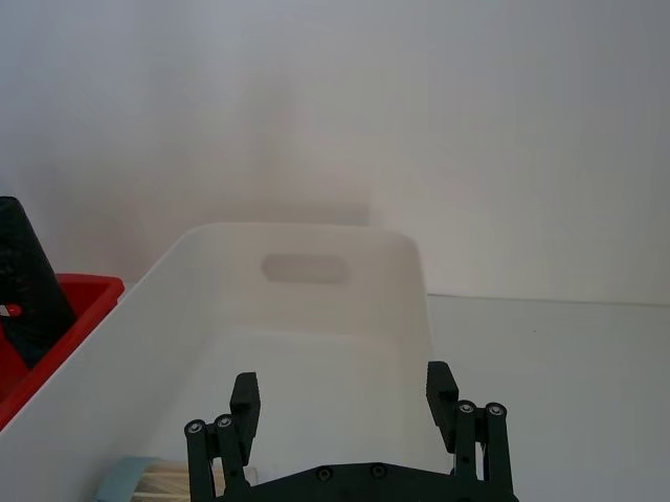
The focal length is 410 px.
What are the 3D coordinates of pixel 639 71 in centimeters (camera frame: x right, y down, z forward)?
(24.0, -14.2, 32.1)

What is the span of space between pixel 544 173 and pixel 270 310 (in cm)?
28.2

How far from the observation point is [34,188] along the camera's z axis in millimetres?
438

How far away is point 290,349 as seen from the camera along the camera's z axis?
379 millimetres

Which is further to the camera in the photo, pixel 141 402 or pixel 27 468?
pixel 141 402

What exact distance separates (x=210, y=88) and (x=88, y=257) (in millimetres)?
261

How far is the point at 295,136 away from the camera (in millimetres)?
381

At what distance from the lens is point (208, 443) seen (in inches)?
5.35

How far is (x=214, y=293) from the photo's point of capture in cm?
37.7

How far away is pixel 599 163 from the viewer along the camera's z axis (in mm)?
361

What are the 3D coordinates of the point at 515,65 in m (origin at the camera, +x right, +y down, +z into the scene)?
(0.147, -0.150, 0.330)

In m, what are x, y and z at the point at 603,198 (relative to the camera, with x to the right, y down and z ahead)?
(0.249, -0.049, 0.377)

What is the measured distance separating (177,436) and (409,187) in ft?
0.948

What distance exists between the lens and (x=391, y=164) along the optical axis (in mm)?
385

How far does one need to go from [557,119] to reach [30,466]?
0.425 metres

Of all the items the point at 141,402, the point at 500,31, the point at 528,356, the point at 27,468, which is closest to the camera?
the point at 27,468

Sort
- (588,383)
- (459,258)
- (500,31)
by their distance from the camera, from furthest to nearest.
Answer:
(459,258) → (588,383) → (500,31)

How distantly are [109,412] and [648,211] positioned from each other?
0.468 m

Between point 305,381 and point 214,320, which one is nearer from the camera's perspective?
point 305,381

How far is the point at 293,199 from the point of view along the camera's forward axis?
0.415 meters

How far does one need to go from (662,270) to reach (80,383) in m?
0.506

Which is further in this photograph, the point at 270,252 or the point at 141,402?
the point at 270,252

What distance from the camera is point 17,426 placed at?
18.7cm
